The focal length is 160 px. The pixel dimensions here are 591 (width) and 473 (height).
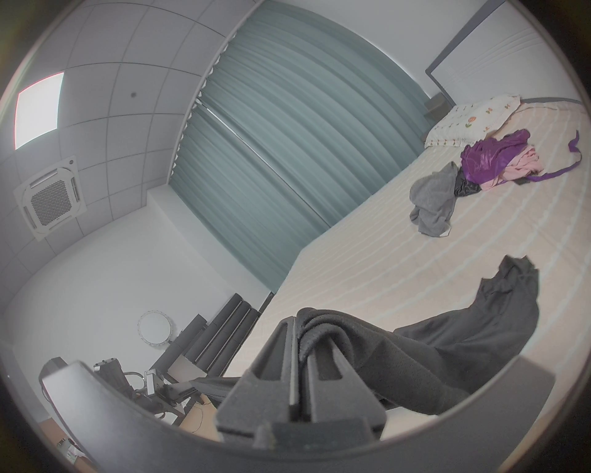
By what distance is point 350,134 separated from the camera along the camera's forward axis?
51.25 inches

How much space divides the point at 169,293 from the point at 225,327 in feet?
3.321

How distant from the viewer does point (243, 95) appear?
1401mm

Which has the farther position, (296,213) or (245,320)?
(245,320)

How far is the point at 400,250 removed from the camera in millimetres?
481

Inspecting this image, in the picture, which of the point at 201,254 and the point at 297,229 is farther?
the point at 201,254

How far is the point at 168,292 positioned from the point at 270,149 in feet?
8.126

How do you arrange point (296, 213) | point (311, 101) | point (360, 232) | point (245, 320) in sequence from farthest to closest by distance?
point (245, 320)
point (296, 213)
point (311, 101)
point (360, 232)

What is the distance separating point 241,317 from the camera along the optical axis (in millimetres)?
2196

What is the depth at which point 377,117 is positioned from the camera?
45.02 inches

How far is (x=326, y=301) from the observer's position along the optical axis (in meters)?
0.602

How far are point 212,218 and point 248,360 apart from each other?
2316mm

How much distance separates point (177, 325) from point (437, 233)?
2857 mm

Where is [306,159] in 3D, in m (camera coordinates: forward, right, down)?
(1.557, 0.118, -0.803)

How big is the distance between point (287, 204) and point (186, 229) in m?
1.792

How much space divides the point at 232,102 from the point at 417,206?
2154 millimetres

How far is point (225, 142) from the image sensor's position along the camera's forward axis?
1.746 meters

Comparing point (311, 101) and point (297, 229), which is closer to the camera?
point (311, 101)

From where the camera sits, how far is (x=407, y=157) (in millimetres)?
1214

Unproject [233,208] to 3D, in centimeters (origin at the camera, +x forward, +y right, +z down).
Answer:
(218.3, -88.6, -40.1)

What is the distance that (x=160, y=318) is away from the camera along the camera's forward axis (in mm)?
1690

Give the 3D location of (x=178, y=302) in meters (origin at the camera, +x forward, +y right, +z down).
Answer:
(1.967, -1.770, 0.995)

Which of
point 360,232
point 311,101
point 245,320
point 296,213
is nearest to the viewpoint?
point 360,232
